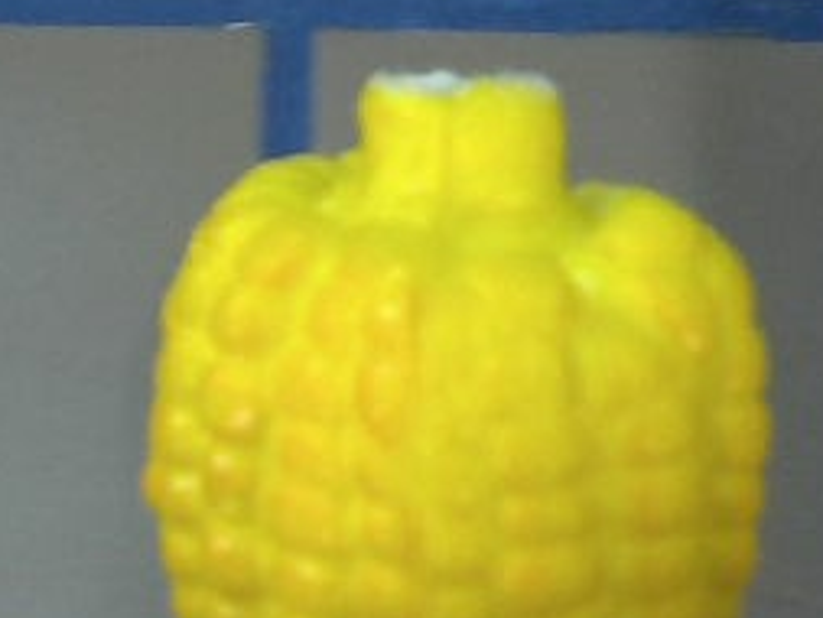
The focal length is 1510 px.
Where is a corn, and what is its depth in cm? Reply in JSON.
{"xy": [450, 479], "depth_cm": 10.7}
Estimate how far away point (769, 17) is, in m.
0.276
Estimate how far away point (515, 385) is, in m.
0.109
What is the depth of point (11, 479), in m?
0.284
